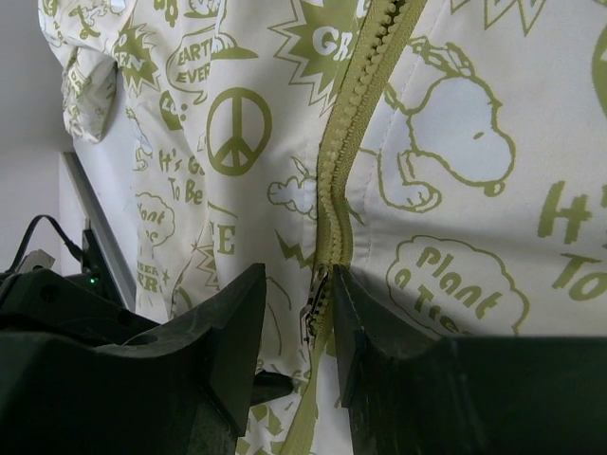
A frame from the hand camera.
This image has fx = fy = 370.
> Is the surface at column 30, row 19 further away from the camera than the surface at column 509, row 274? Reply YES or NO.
YES.
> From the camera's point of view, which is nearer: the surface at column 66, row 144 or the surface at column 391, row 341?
The surface at column 391, row 341.
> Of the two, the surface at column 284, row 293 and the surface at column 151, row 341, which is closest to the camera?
The surface at column 151, row 341.
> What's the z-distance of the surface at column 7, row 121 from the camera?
21 in.
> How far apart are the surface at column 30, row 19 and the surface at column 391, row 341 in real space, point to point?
25 in.
